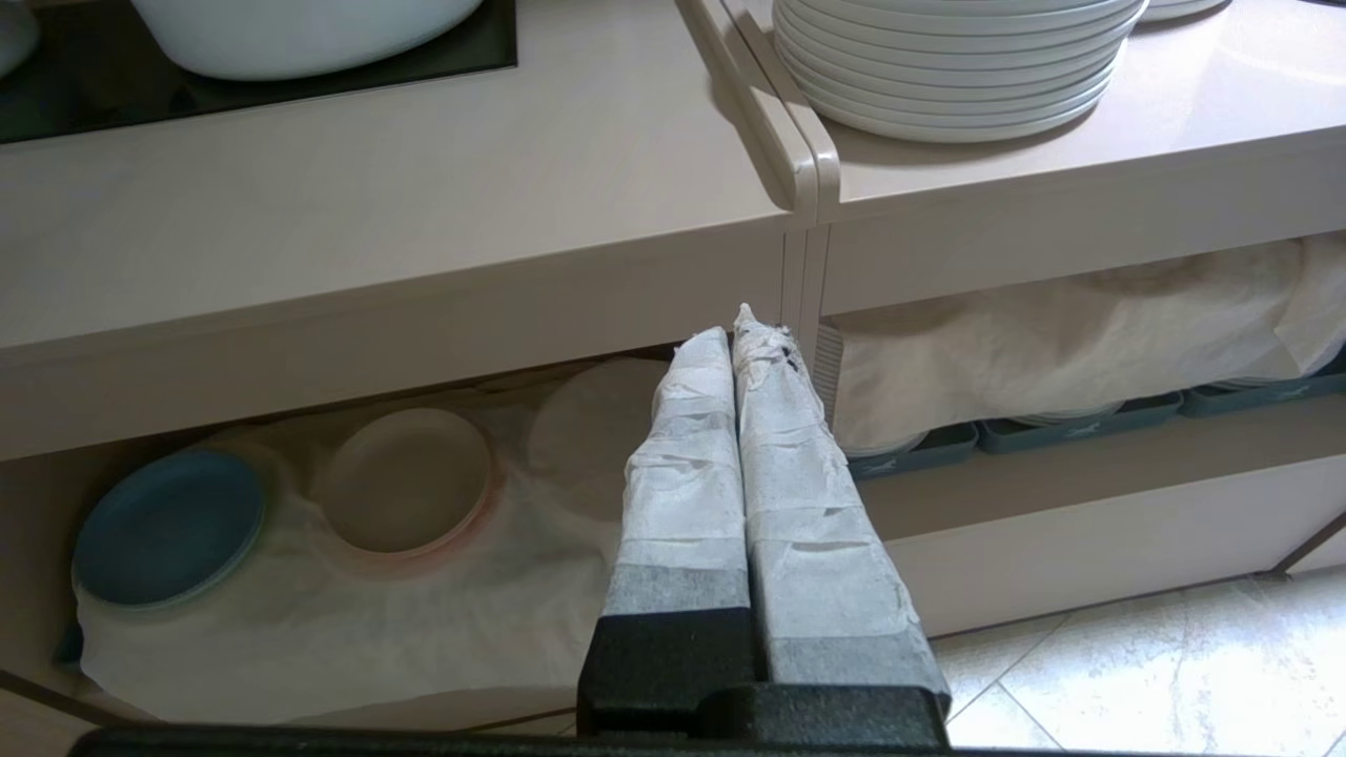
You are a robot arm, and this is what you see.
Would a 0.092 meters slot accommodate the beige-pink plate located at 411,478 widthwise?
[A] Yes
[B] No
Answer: B
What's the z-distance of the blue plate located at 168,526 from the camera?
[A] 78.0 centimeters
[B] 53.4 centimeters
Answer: A
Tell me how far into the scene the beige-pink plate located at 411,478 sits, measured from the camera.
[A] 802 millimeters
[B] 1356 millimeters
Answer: A
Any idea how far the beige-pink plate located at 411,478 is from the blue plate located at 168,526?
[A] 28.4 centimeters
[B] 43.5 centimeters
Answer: A
